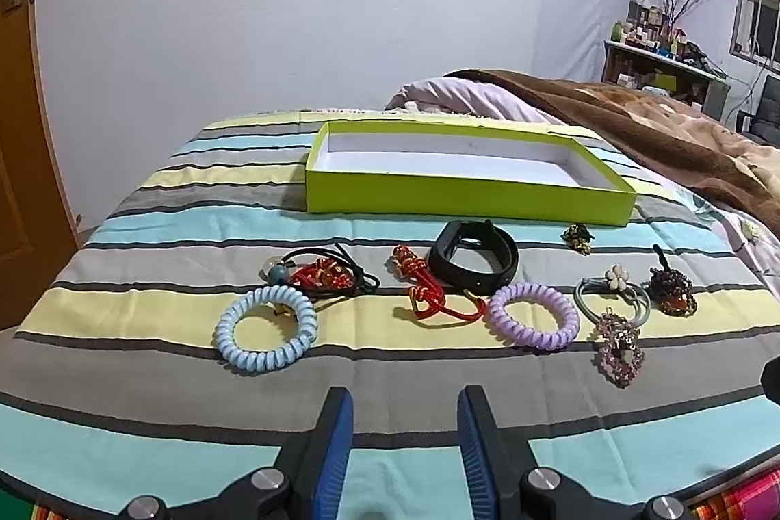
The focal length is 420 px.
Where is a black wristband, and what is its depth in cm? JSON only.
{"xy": [486, 235], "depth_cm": 28.7}
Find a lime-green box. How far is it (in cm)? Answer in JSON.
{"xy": [536, 160], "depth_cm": 44.5}
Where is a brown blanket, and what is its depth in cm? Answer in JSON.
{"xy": [737, 178], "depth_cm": 63.4}
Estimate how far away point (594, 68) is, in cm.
205.5
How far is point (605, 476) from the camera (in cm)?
14.9
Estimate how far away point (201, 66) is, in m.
1.074
